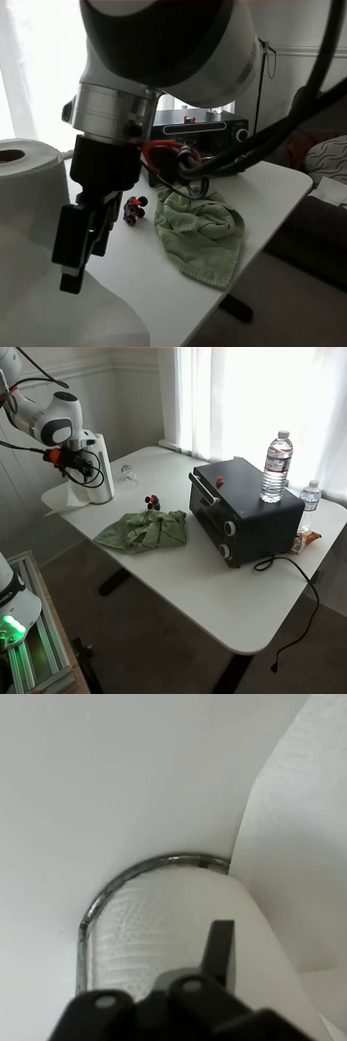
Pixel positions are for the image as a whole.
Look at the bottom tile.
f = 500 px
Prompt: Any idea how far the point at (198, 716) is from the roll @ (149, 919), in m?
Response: 0.108 m.

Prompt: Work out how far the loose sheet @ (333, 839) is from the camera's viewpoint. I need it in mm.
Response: 287 mm.

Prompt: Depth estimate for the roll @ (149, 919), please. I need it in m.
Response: 0.254 m.

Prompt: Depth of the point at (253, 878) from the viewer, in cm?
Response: 30.4 cm.

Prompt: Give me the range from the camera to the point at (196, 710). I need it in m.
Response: 0.262 m.

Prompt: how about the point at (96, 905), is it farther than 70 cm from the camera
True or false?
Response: False.

